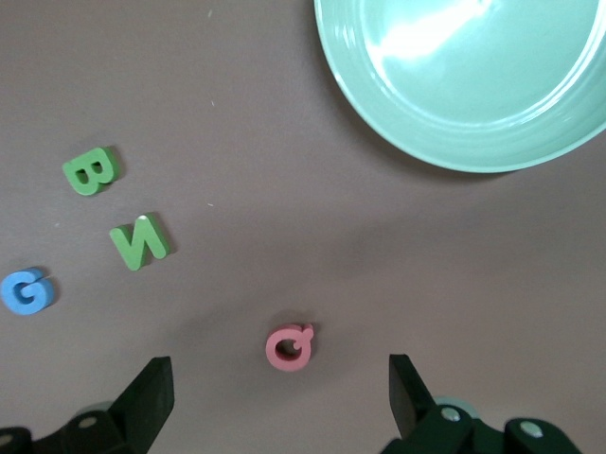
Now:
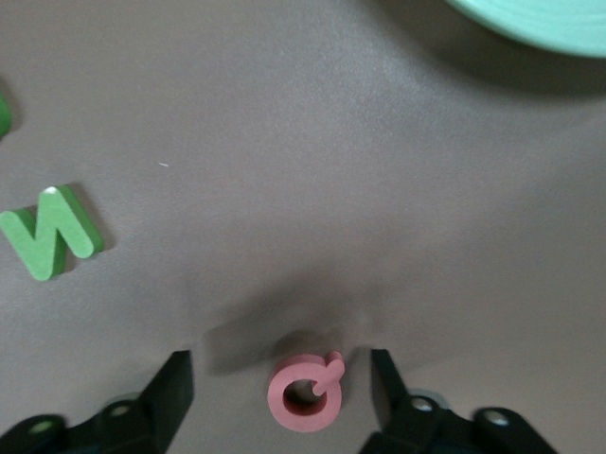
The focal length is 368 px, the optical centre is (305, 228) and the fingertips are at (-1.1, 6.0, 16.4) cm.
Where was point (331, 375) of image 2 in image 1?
[305, 337]
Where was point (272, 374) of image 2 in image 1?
[269, 335]
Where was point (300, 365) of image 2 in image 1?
[286, 330]
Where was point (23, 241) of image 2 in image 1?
[124, 246]
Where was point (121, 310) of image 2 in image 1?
[178, 290]
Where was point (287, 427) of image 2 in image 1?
[276, 368]
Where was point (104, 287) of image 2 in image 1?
[169, 275]
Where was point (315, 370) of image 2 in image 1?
[295, 333]
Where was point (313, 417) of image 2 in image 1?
[293, 362]
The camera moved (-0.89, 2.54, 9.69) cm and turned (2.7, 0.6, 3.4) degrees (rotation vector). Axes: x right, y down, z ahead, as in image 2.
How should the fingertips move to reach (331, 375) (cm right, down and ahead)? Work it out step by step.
Same point in image 1: (305, 337)
Lens distortion: small
Corrected for the turn = (305, 337) rotated by (-2.7, -0.6, -3.4) degrees = (308, 356)
Disparity in x = 308 - 331 = -23 px
Pixels from centre = 308 - 305 = 3 px
Depth = (focal length * move right - pixels from centre * move ahead) / disparity = (368 * (-0.89) - 3 * 9.69) / (-23) = (-327.52 - 29.07) / (-23) = -356.59 / (-23) = 15.5 cm
Right of the camera = (x - centre x) * depth / focal length = (331 - 305) * 15.5 / 368 = 1.1 cm
Down from the camera = (y - centre y) * depth / focal length = (375 - 228) * 15.5 / 368 = 6.2 cm
From the fingertips = (right, down, depth) - fingertips = (1.1, 6.2, 15.5) - (-1.1, 6.0, 16.4) = (2.2, 0.2, -0.9) cm
If I closed now, would that point be between the fingertips? maybe
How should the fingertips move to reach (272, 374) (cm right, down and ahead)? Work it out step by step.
Same point in image 1: (269, 335)
Lens distortion: small
Corrected for the turn = (269, 335) rotated by (-2.7, -0.6, -3.4) degrees = (272, 356)
Disparity in y = 356 - 374 = -18 px
Pixels from centre = 356 - 228 = 128 px
Depth = (focal length * move down - pixels from centre * move ahead) / disparity = (368 * 2.54 - 128 * 9.69) / (-18) = (934.72 - 1240.32) / (-18) = -305.6 / (-18) = 17.0 cm
Right of the camera = (x - centre x) * depth / focal length = (272 - 305) * 17.0 / 368 = -1.5 cm
Down from the camera = (y - centre y) * depth / focal length = (374 - 228) * 17.0 / 368 = 6.7 cm
From the fingertips = (right, down, depth) - fingertips = (-1.5, 6.7, 17.0) - (-1.1, 6.0, 16.4) = (-0.4, 0.7, 0.6) cm
If I closed now, would that point be between the fingertips? yes
